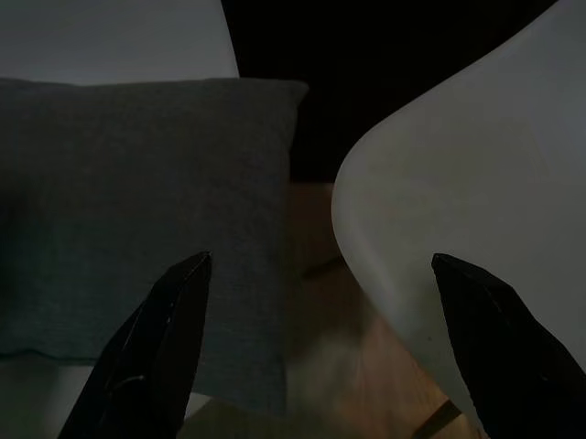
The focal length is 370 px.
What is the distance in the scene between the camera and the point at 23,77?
38.7 centimetres

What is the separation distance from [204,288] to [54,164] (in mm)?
259

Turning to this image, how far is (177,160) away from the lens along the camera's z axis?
0.30 m

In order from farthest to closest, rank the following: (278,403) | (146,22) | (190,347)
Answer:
(146,22) → (278,403) → (190,347)

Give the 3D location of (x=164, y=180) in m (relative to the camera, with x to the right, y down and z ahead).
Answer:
(-0.102, -0.027, 0.293)

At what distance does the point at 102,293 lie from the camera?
25.5 centimetres

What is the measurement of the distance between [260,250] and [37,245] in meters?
0.16

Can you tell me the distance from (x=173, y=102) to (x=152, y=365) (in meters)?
0.32

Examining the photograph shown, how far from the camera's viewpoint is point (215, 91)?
0.37 meters

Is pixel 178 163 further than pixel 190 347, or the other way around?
pixel 178 163

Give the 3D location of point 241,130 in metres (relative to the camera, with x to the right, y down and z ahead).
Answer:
(-0.047, -0.078, 0.339)

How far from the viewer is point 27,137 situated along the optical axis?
311mm

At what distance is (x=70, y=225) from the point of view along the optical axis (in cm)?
26.9

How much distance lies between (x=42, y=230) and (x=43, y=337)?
7.5 centimetres

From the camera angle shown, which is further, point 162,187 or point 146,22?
point 146,22

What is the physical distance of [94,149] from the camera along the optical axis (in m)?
0.31

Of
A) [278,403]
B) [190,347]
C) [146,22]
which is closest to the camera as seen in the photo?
[190,347]

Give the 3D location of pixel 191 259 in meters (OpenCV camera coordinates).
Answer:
(-0.029, 0.013, 0.106)

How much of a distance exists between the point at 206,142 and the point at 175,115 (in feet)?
0.15

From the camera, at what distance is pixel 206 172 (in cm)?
30.2

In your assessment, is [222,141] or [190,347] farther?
[222,141]

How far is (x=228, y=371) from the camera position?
0.796ft

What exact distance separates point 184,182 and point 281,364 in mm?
155
